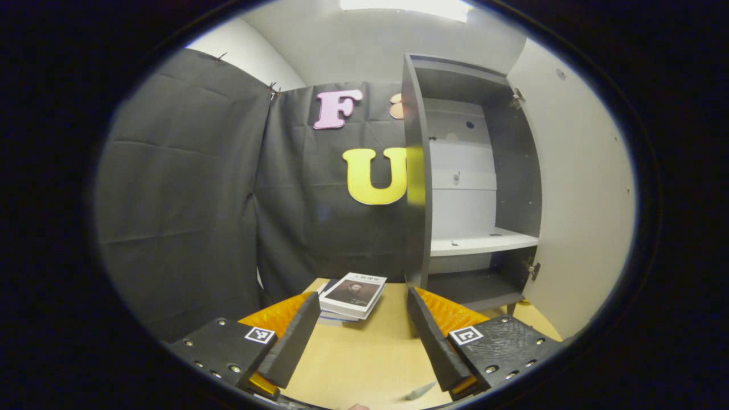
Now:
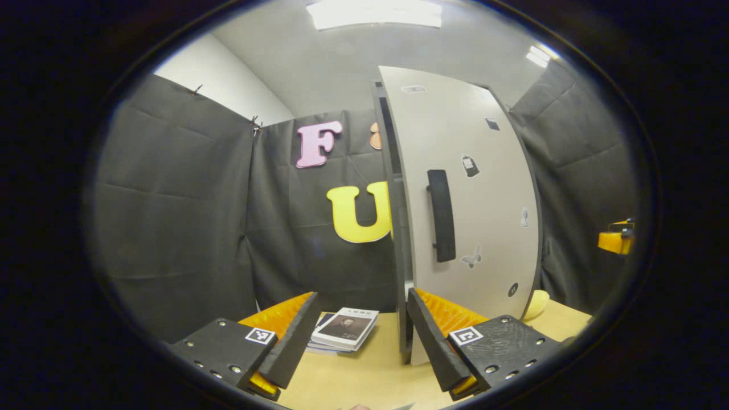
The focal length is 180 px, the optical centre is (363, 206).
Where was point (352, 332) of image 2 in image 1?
[361, 298]
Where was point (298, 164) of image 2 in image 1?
[316, 125]
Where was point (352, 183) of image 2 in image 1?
[369, 146]
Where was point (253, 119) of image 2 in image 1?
[271, 85]
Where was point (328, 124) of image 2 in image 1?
[348, 92]
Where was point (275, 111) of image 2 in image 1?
[291, 80]
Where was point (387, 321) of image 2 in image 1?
[394, 291]
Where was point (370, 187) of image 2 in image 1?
[387, 151]
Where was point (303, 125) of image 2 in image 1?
[323, 91]
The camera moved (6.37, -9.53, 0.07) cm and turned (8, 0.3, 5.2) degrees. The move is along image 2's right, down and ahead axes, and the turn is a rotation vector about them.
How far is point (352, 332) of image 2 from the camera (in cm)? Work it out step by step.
In image 1: (361, 298)
Lens distortion: too large to triangulate
Estimated depth: about 49.9 cm
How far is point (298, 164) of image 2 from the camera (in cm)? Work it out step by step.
In image 1: (316, 125)
Lens distortion: too large to triangulate
Estimated depth: about 105.2 cm
